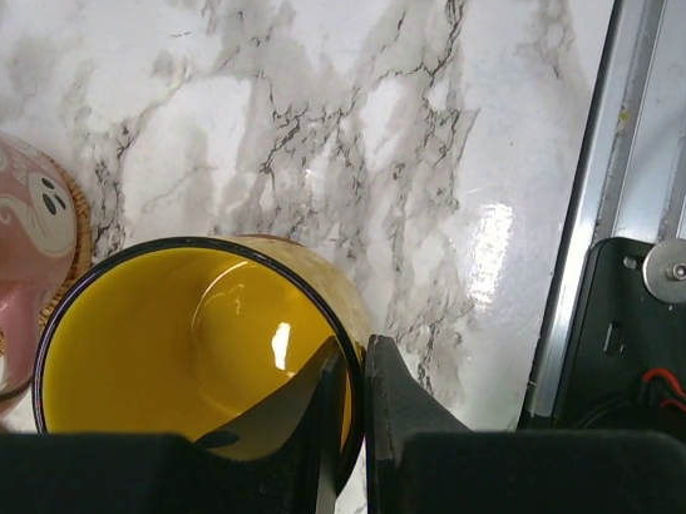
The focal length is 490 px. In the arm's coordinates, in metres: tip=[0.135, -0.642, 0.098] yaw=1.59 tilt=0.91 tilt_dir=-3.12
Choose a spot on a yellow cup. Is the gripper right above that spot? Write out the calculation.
Yellow cup: pixel (188, 340)
Where the gripper would land: (357, 346)
Offset right in the image: about -0.065 m
Offset up in the image: about -0.001 m
Image right, in the arm's axes = (cos(yaw), sin(yaw)) = (cos(1.59), sin(1.59)) = (-0.019, 1.000)
Image up, in the arm's axes = (-sin(yaw), cos(yaw)) = (-1.000, -0.019)
Move = offset right * image right + offset up * image up = -0.065 * (-0.019, 1.000) + (-0.001) * (-1.000, -0.019) = (0.002, -0.065) m
New position = tip + move = (0.135, -0.642) + (0.002, -0.065) = (0.137, -0.707) m
Distance to move = sqrt(0.002^2 + (-0.065)^2) = 0.065 m
Lined up (within 0.02 m)? 0.065 >= 0.02, so no
